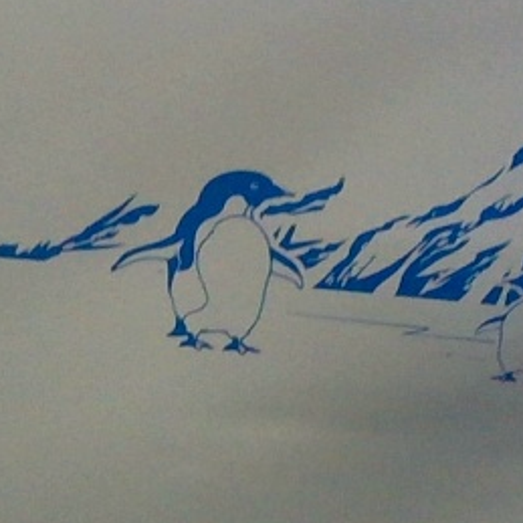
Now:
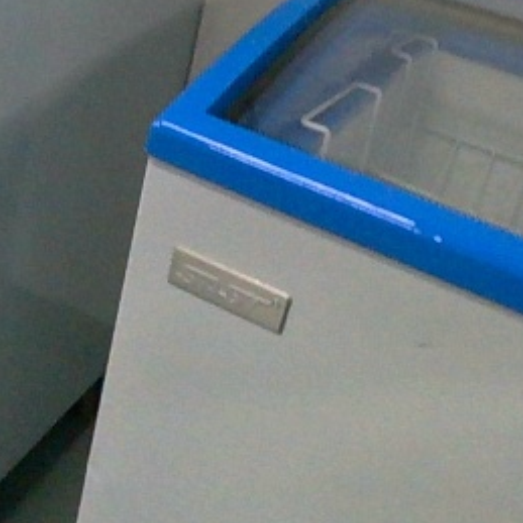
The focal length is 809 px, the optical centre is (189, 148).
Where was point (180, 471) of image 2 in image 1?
[23, 326]
